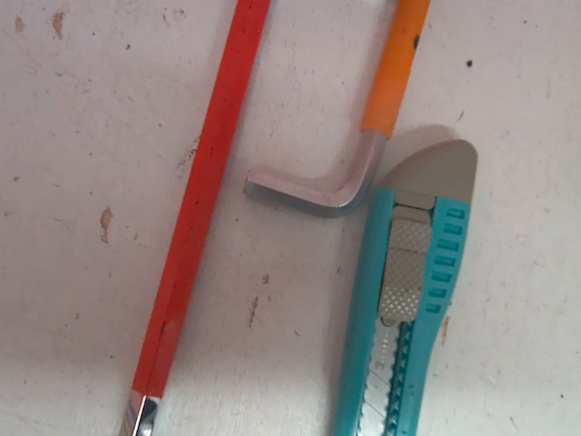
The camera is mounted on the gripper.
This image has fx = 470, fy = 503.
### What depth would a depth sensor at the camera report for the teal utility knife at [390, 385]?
Roughly 15.4 centimetres.

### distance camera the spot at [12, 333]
Roughly 15.6 centimetres.

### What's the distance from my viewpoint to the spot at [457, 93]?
Roughly 16.9 centimetres.

